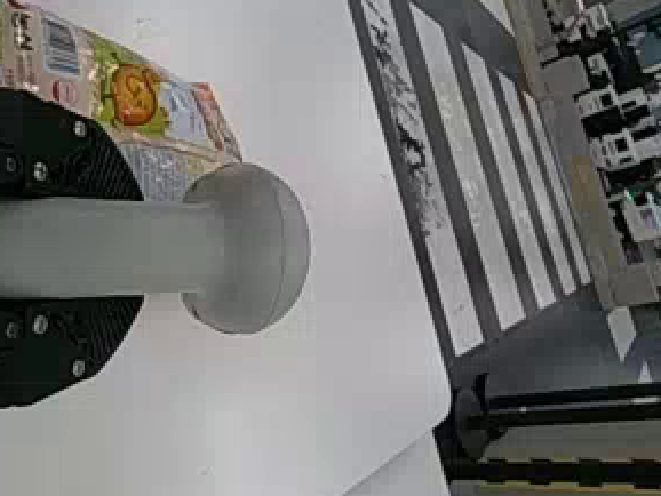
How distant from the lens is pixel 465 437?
229.0cm

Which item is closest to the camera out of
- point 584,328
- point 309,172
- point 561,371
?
point 309,172

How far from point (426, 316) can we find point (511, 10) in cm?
664.0

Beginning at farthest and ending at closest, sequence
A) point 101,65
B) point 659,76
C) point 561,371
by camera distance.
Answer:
point 659,76 → point 561,371 → point 101,65

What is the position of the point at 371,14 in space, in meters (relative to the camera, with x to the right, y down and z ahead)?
(0.225, -1.302, 2.774)

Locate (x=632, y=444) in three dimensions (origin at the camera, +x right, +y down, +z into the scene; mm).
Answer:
(1280, 839, 2200)

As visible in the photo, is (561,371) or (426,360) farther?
(561,371)

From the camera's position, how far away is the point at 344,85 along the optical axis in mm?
655

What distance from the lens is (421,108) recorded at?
3.029m

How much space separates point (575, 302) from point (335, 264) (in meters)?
4.935

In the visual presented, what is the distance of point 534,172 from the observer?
4982 millimetres

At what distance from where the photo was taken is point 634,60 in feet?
28.554

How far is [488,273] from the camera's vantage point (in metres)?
3.196

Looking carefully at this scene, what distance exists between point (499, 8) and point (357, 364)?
646.0 cm

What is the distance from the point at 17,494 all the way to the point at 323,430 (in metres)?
0.257

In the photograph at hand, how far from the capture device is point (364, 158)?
0.643 metres

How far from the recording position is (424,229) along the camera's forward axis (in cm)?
259.7

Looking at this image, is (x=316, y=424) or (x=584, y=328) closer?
(x=316, y=424)

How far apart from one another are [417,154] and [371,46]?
626 millimetres

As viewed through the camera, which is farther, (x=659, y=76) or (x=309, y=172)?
(x=659, y=76)

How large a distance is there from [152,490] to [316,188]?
0.334 metres

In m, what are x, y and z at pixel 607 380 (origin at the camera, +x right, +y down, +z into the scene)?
(2.747, 1.325, 5.137)

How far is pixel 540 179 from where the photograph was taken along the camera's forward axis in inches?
202.75
